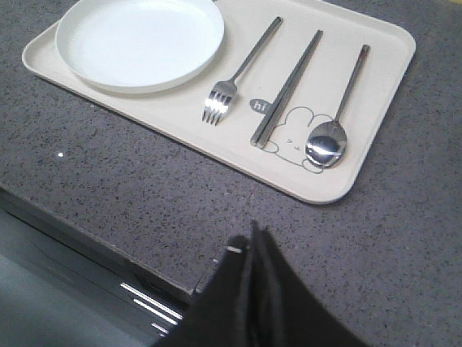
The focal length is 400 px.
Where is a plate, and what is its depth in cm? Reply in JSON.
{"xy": [137, 37], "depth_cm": 46.4}
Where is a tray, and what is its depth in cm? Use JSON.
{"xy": [249, 2], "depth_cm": 51.1}
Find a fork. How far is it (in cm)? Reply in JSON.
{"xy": [222, 94], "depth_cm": 40.4}
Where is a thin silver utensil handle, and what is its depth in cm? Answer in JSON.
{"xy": [261, 135], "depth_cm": 38.7}
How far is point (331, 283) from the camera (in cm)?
31.3
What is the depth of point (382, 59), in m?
0.456
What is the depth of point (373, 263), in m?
0.322
